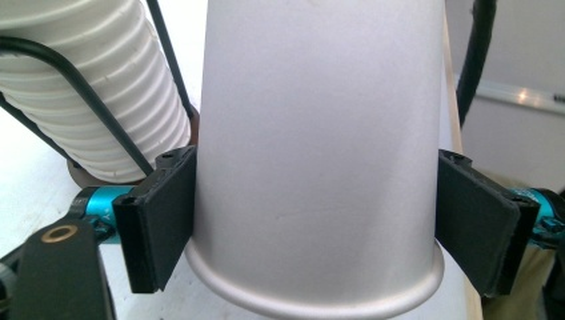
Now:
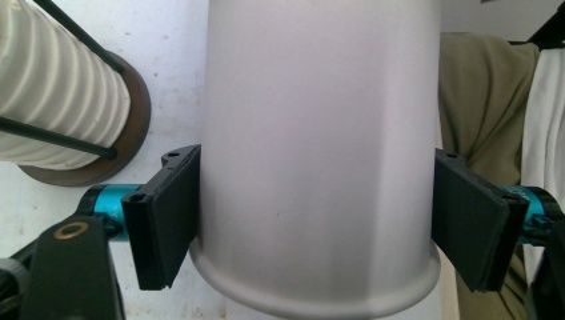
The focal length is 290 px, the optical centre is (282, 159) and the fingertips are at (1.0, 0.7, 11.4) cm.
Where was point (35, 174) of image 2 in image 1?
[79, 178]
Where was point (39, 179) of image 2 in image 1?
[80, 184]
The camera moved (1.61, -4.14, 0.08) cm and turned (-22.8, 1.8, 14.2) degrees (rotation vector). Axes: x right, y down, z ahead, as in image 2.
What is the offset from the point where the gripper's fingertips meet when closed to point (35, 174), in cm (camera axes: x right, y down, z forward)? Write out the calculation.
Match in image 1: (79, 178)
Lens distortion: small
With the camera's turn undone = (79, 178) rotated by (22.8, -1.8, -14.2) degrees = (58, 114)
Disparity in y = 114 - 174 = -60 px
Pixels from centre = 114 - 159 = -45 px
Depth = (focal length · move down - pixels from centre · move ahead) / disparity = (290 · (-4.14) - (-45) · 0.08) / (-60) = (-1200.6 - (-3.6)) / (-60) = -1197 / (-60) = 19.9 cm
Right of the camera ≈ -17.2 cm
Down from the camera ≈ 1.0 cm
Offset = (right, down, depth) - fingertips = (-17.2, 1.0, 19.9) - (1.0, 0.7, 11.4) = (-18.2, 0.3, 8.5) cm
Is that point where the fingertips would close? no
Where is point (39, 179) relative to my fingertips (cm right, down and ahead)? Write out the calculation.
Match in image 1: (80, 184)
Lens distortion: small
With the camera's turn undone = (80, 184) rotated by (22.8, -1.8, -14.2) degrees = (62, 119)
Disparity in y = 119 - 179 = -60 px
Pixels from centre = 119 - 159 = -40 px
Depth = (focal length · move down - pixels from centre · move ahead) / disparity = (290 · (-4.14) - (-40) · 0.08) / (-60) = (-1200.6 - (-3.2)) / (-60) = -1197.4 / (-60) = 20.0 cm
Right of the camera ≈ -17.0 cm
Down from the camera ≈ 1.4 cm
Offset = (right, down, depth) - fingertips = (-17.0, 1.4, 20.0) - (1.0, 0.7, 11.4) = (-18.0, 0.7, 8.6) cm
Is that point where the fingertips would close? no
